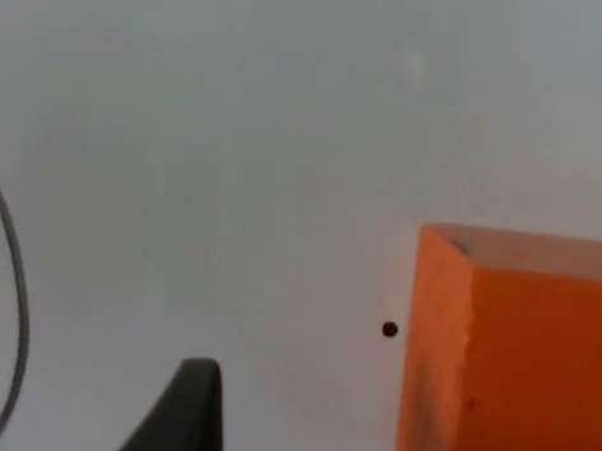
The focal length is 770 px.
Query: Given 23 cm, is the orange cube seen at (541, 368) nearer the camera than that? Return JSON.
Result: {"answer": true}
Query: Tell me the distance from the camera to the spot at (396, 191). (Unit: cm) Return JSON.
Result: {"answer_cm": 16.0}
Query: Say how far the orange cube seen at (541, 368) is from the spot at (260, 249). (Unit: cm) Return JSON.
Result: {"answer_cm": 6.9}
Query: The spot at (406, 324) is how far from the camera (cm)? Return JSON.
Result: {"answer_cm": 16.2}
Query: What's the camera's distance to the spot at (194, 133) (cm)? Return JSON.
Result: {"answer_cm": 16.1}
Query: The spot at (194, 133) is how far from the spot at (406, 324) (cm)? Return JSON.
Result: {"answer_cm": 5.9}
